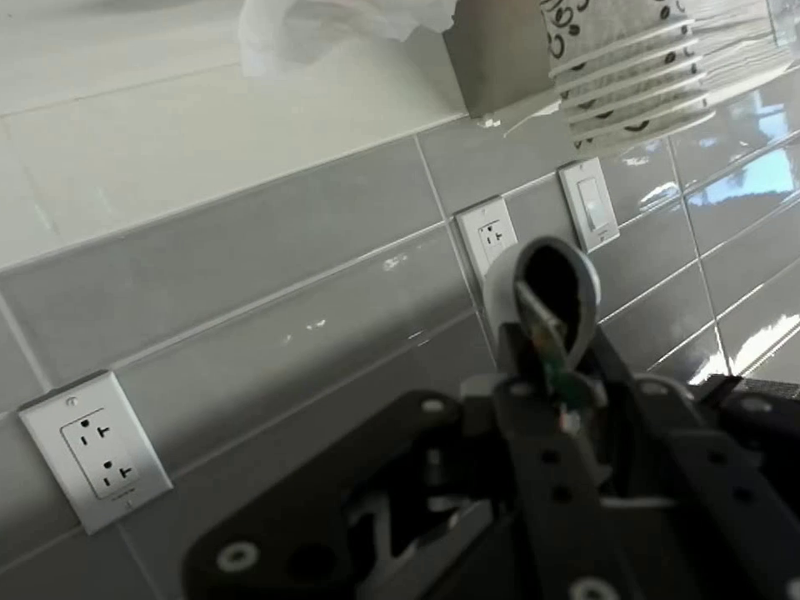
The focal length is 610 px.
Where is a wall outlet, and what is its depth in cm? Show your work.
Pixel: (80, 422)
Edge pixels: (63, 388), (131, 509)
Apparent size = √((131 − 63)² + (509 − 388)²) = 139 px
Actual size ≈ 11.5 cm
Depth = focal length × actual size / apparent size = 610 × 11.5 / 139 = 50.5 cm
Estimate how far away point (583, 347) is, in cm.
14.8
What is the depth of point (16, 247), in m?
0.459
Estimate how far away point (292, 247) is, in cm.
57.9
